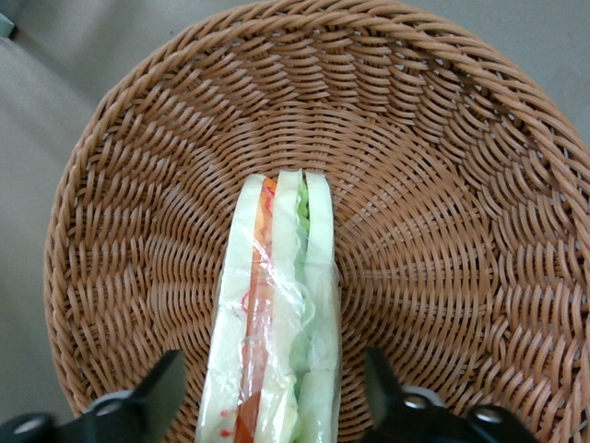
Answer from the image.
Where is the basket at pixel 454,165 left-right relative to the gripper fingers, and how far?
10.1 cm right.

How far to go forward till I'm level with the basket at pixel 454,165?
5.2 cm.

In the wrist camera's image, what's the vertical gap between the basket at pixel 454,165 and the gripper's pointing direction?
7.9 cm up.

